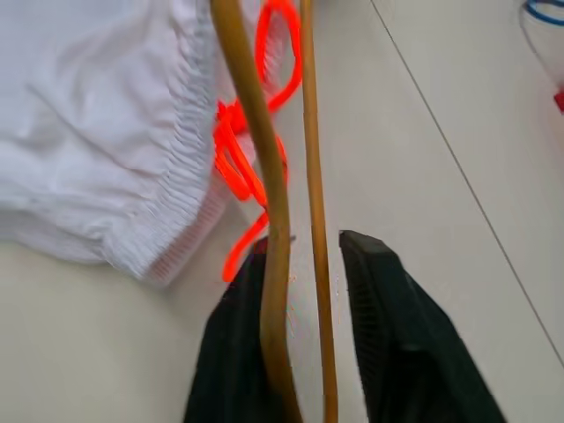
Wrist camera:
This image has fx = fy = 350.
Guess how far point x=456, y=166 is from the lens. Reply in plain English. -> The estimated depth of point x=456, y=166 from the camera is 30.7 centimeters.
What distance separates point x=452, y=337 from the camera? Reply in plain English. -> The depth of point x=452, y=337 is 6.3 centimeters.
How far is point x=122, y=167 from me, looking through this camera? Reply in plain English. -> Point x=122, y=167 sits 16.5 centimeters from the camera.
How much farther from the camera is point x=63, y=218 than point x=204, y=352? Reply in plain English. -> The depth gap between point x=204, y=352 and the farther point x=63, y=218 is 9.7 centimeters.
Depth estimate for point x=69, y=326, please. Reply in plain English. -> Point x=69, y=326 sits 15.6 centimeters from the camera.
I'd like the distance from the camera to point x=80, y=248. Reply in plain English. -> From the viewpoint of this photo, point x=80, y=248 is 15.8 centimeters away.
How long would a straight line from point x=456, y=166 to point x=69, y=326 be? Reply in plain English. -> The estimated distance from point x=69, y=326 to point x=456, y=166 is 31.0 centimeters.
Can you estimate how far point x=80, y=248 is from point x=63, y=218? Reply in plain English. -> Taking depth into account, point x=63, y=218 and point x=80, y=248 are 1.6 centimeters apart.
